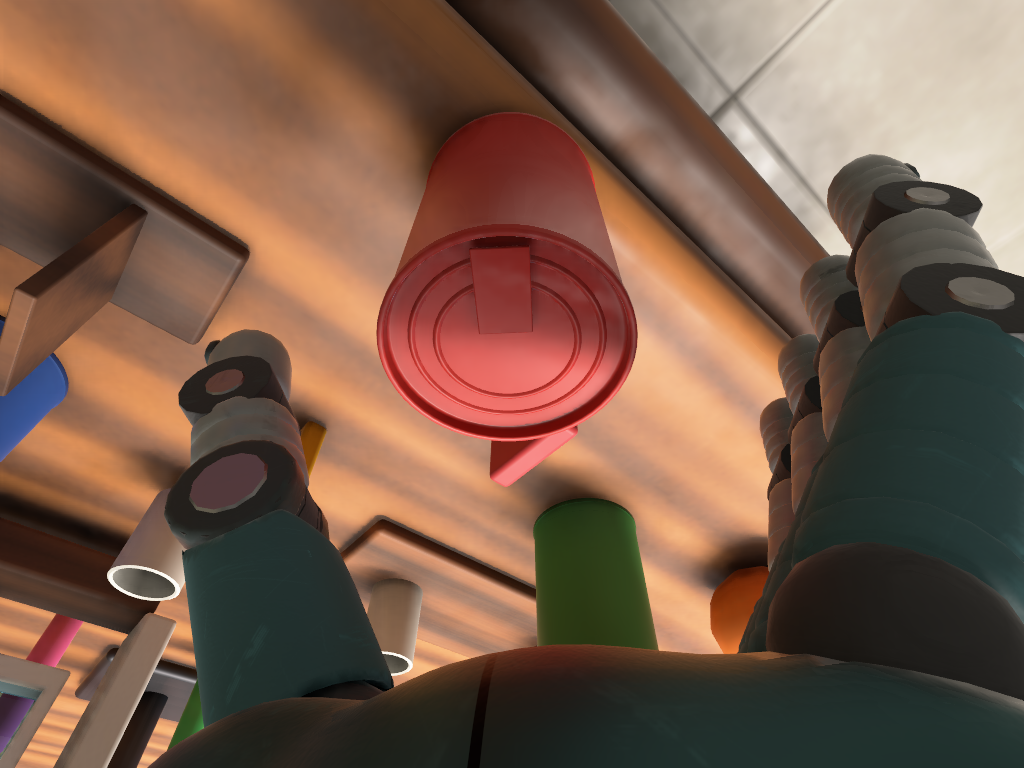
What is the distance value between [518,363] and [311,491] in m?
0.238

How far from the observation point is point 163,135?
0.202 meters

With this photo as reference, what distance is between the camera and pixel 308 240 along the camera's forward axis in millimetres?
229

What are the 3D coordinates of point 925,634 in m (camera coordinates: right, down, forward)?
(0.030, 0.018, 0.039)

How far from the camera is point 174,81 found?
0.191m

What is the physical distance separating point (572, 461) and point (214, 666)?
0.833ft

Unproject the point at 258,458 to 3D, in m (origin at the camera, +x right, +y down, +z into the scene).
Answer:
(-0.047, 0.014, 0.101)

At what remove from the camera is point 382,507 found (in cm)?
34.6

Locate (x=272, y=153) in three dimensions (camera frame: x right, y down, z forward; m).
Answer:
(-0.091, -0.088, 0.206)

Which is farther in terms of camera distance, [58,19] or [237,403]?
[58,19]

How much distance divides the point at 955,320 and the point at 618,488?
0.277 meters

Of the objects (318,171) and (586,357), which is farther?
(318,171)

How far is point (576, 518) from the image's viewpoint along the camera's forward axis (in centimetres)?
32.8

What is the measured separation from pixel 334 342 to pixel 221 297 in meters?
0.052

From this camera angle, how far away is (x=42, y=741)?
0.642 meters

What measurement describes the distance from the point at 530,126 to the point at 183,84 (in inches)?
4.86

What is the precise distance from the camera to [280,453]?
0.103 metres

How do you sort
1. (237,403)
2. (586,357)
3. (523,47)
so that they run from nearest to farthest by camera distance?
(237,403) < (586,357) < (523,47)

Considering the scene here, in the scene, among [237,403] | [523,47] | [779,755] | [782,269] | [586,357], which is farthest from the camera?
[782,269]

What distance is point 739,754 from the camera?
1.20 inches

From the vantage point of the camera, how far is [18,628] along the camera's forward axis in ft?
1.501

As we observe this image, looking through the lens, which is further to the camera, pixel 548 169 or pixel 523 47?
pixel 523 47

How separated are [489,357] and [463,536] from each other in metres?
0.246
